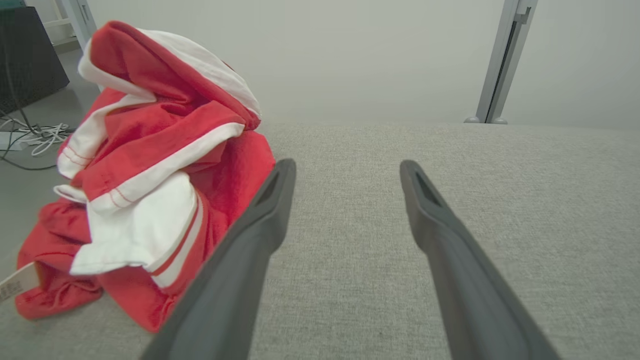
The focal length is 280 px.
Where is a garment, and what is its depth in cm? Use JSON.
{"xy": [154, 168], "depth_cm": 17.2}
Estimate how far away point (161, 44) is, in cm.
18.5
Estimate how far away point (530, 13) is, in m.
0.58
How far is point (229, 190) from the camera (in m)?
0.22
